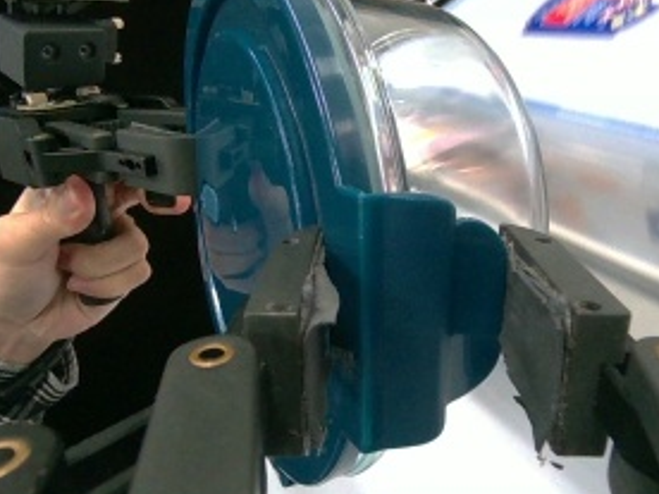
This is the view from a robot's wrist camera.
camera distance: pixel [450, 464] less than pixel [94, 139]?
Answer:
No.
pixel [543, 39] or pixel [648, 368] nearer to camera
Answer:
Pixel [648, 368].
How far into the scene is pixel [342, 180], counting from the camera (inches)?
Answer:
3.5 inches.
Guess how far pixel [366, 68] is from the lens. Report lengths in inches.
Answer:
3.7 inches.
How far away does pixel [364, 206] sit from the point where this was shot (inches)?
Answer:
3.2 inches.
